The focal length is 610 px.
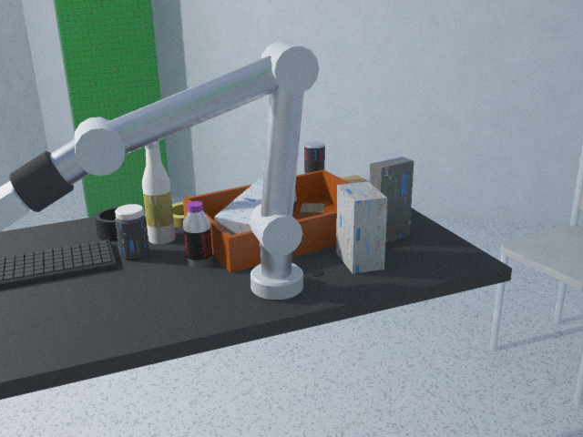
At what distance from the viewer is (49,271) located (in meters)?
1.19

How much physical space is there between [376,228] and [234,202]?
0.33 meters

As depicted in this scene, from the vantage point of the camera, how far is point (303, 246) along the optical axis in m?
1.28

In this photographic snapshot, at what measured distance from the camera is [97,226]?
1360 mm

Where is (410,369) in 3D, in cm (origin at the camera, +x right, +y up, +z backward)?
(46.0, -58.5, -240.2)

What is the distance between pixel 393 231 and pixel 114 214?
64.4 cm

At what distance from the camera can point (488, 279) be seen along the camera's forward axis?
3.935 feet

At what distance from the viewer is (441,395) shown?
2.26 m

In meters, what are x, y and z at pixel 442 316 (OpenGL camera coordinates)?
(0.667, -0.434, -2.754)

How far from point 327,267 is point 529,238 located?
1445 millimetres

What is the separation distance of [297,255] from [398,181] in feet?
0.85

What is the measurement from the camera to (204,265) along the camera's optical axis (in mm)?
1236

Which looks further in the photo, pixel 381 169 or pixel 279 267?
pixel 381 169

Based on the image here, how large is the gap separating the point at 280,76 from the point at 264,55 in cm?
7.2

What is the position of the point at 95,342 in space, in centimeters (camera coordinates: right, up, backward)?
(-32.2, -20.4, -98.7)

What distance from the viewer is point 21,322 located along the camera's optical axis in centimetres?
104.5

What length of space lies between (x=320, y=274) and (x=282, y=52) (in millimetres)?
446

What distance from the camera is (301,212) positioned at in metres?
1.35

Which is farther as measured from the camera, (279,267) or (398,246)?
(398,246)

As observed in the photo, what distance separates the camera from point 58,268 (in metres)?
1.20
